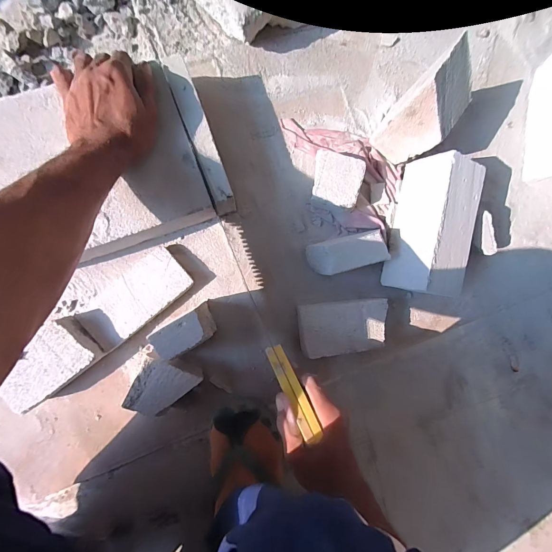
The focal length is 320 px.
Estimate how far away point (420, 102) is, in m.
0.401
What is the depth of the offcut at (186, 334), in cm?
43.6
